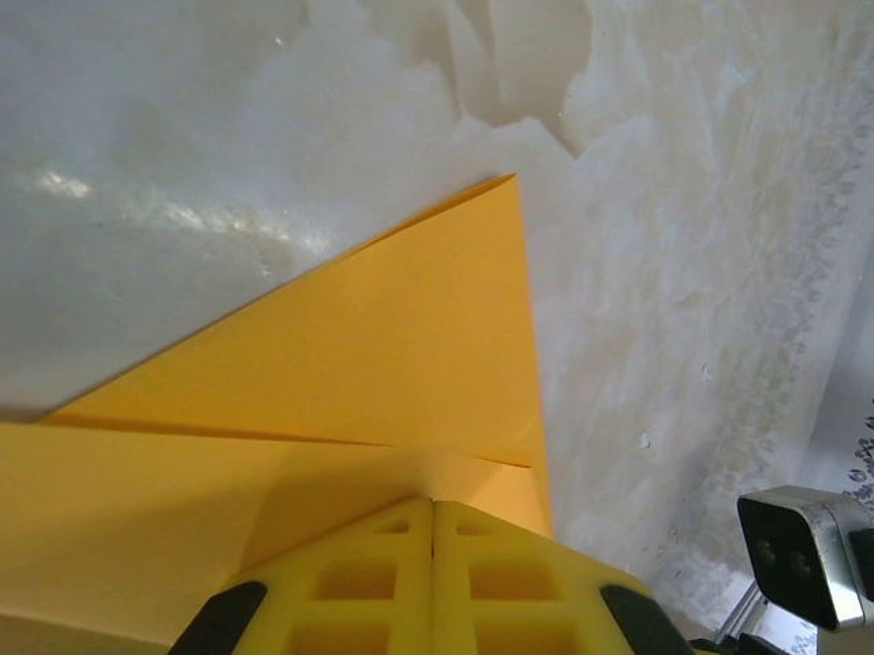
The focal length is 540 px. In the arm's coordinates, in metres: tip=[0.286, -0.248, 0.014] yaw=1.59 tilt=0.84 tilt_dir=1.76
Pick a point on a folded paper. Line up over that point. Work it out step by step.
Folded paper: at (409, 341)
Spot straight below the gripper: (421, 521)
Gap right in the image ≈ -0.003 m
Gap up in the image ≈ 0.035 m
Image right, in the arm's axes = (cos(yaw), sin(yaw)) = (cos(1.59), sin(1.59)) = (-0.019, 1.000)
Image up, in the arm's axes = (-sin(yaw), cos(yaw)) = (-1.000, -0.019)
Move = gap right × image right + gap up × image up = -0.003 × (-0.019, 1.000) + 0.035 × (-1.000, -0.019) = (-0.035, -0.004) m
Goal = tip + move = (0.286, -0.248) + (-0.035, -0.004) = (0.251, -0.252) m
Distance to move = √((-0.035)² + (-0.004)²) = 0.035 m
Lined up to begin with (within 0.02 m)? 0.035 ≥ 0.02, so no
